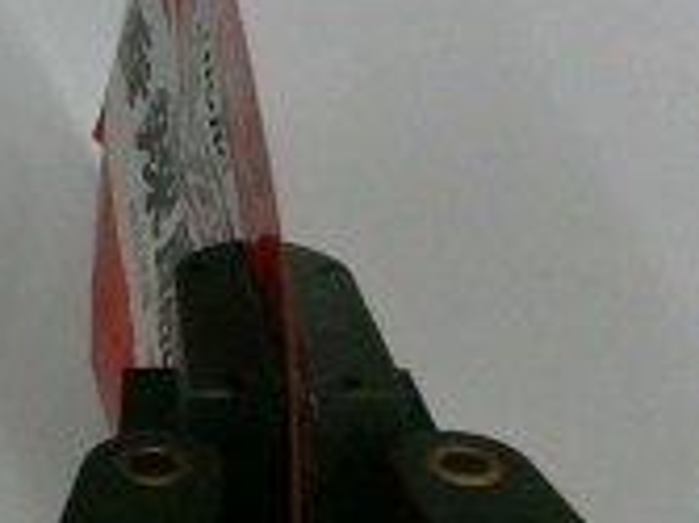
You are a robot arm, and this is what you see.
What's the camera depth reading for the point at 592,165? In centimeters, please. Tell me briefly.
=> Roughly 36.0 cm.
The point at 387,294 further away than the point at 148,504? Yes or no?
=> Yes.
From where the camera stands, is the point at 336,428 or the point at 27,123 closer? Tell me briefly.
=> The point at 336,428, by the look of it.
